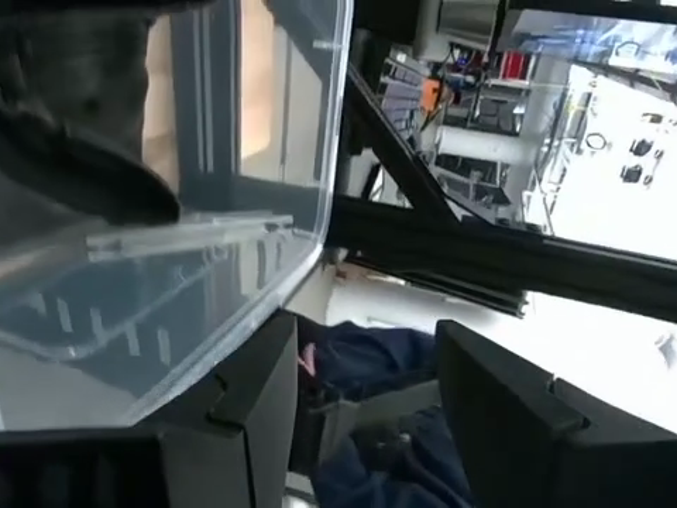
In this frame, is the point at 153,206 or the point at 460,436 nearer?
the point at 460,436

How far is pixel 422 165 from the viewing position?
0.335 m

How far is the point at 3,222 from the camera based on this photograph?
0.789 ft

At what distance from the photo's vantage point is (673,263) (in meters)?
0.317

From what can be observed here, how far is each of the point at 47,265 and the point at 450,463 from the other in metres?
0.788

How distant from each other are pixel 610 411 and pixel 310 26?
0.923ft

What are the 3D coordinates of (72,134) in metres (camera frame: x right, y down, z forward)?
(-0.139, -0.062, 0.235)

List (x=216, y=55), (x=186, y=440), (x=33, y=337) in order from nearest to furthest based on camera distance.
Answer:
(x=186, y=440) → (x=33, y=337) → (x=216, y=55)

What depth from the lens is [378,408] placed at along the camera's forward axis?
541 mm

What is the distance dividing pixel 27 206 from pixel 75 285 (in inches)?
2.75

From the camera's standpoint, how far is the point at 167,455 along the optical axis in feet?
0.119

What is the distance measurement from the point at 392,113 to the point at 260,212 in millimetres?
458

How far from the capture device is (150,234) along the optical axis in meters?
0.343

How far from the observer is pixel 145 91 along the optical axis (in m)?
0.332

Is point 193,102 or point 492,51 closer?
point 193,102

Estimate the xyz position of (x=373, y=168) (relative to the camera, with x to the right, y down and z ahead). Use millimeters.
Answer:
(60, -150, 807)

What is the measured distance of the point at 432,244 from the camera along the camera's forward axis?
34.7 cm

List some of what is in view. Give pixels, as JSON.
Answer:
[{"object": "dark olive cap", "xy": [61, 115]}]
